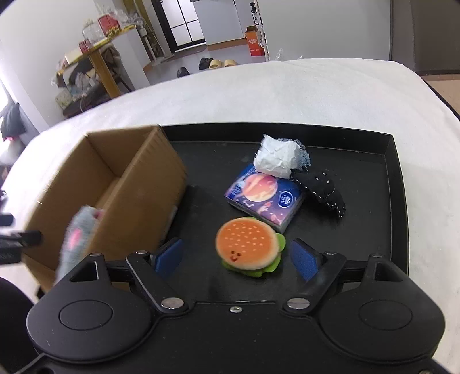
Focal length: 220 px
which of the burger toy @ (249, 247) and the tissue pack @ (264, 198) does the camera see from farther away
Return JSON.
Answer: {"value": "tissue pack"}
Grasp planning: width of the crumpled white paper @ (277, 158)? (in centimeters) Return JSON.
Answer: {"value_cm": 4.3}
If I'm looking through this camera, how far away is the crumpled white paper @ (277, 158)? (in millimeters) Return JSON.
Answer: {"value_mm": 209}
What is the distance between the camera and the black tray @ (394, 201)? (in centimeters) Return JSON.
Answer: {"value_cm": 18.0}
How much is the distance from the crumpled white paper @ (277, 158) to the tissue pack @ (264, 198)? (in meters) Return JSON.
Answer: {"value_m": 0.042}
